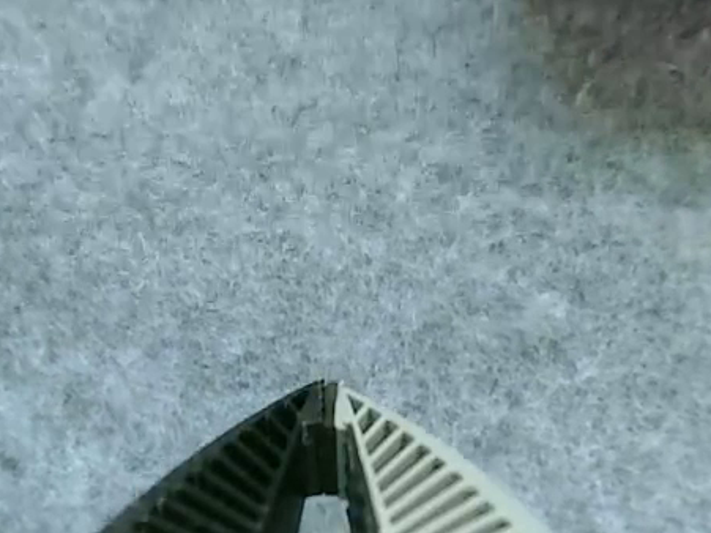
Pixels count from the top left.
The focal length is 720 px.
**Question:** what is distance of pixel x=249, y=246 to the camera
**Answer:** 142 mm.

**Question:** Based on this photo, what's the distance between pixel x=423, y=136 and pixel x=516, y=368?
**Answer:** 49 mm.

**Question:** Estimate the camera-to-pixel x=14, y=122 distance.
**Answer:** 151 mm.

